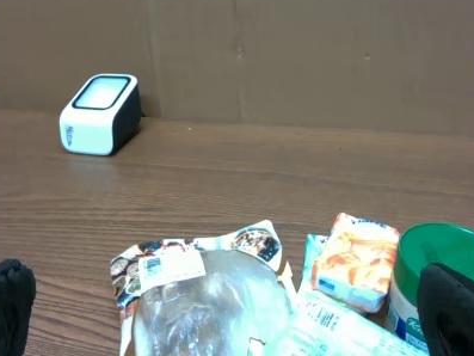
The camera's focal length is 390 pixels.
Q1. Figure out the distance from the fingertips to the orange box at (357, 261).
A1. Measured at the fingertips, my distance to the orange box at (357, 261) is 0.219 m.

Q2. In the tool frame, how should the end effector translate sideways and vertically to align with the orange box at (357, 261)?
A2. The sideways and vertical offset from the gripper's axis to the orange box at (357, 261) is 0.091 m to the right and 0.129 m down.

